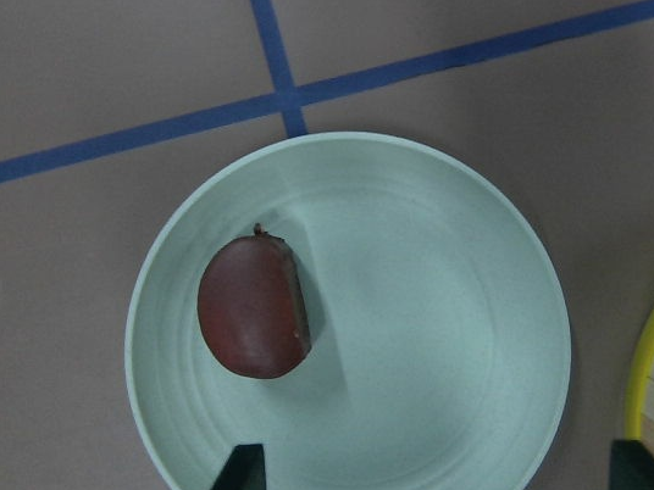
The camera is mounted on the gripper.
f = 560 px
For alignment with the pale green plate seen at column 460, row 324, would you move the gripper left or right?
For the pale green plate seen at column 460, row 324, it's right.

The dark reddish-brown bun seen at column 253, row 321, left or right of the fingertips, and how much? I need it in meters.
0.069 m left, approximately.

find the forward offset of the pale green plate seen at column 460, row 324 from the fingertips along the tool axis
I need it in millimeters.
117 mm ahead.

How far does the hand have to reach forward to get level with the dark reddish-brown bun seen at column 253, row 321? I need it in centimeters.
7.5 cm along the approach axis.

